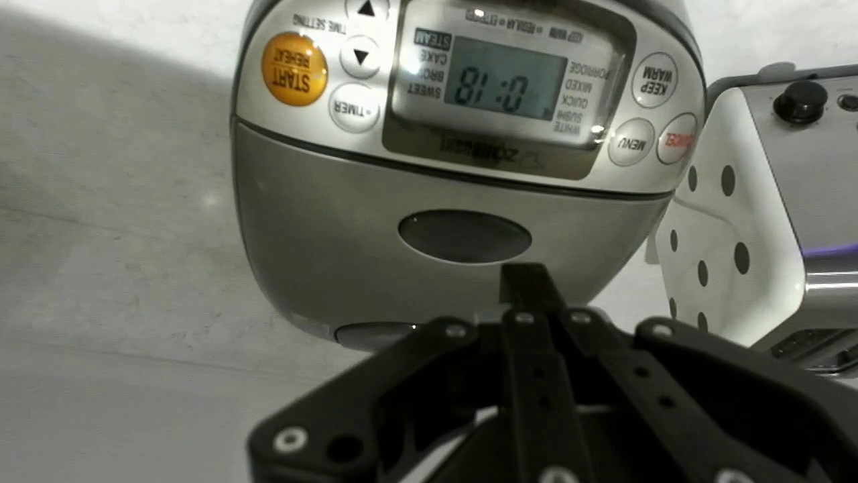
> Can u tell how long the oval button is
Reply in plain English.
It's about 6.1 cm long.
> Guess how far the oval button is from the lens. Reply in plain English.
The camera is 22.2 cm from the oval button.
